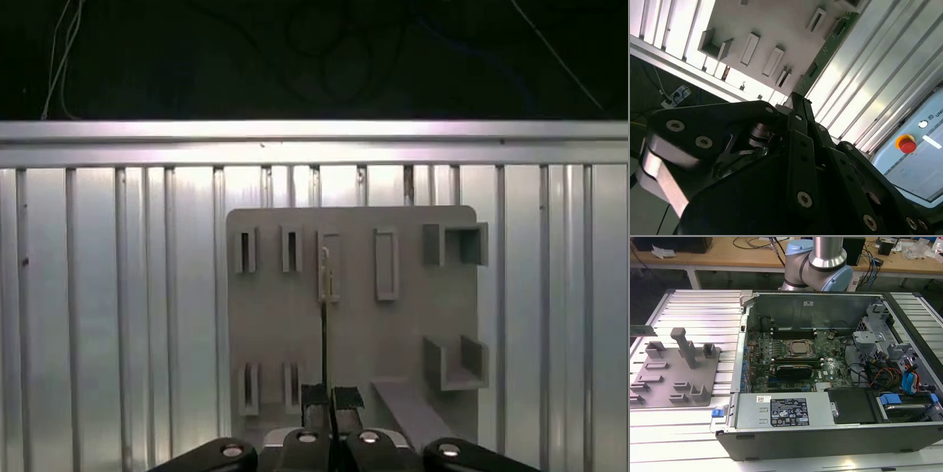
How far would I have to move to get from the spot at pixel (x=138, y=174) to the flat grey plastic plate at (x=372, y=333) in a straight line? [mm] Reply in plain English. About 233 mm, straight-line.
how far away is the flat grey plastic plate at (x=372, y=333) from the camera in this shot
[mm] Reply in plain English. The depth is 380 mm.
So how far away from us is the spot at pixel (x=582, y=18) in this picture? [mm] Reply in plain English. It's 1271 mm away.
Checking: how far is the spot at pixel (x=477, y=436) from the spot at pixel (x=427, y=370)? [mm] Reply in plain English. That's roughly 79 mm.
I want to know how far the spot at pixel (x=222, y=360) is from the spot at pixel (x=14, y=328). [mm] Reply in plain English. Roughly 171 mm in a straight line.
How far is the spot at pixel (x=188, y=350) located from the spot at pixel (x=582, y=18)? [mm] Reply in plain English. Looks like 1421 mm.
